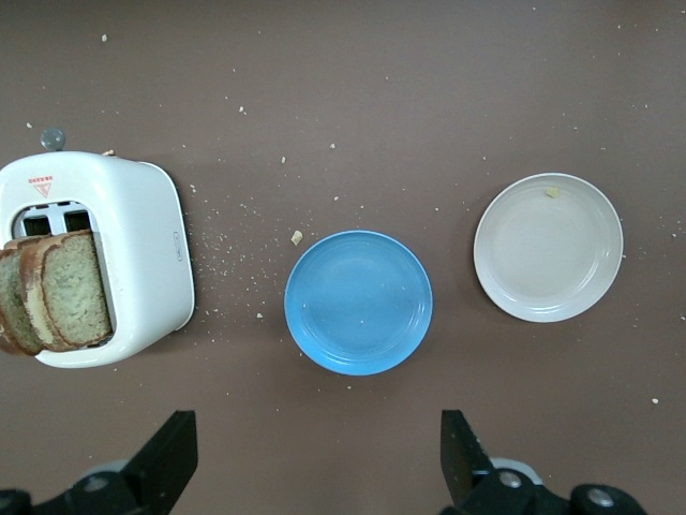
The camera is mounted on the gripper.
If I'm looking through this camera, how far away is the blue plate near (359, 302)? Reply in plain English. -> Estimated at 571 millimeters.
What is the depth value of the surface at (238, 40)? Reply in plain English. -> It's 539 millimeters away.
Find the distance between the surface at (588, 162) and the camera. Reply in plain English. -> The depth is 549 millimeters.
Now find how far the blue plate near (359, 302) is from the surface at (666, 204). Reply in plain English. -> 432 millimeters or so.
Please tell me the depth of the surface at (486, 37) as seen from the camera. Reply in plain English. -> I'd say 534 millimeters.
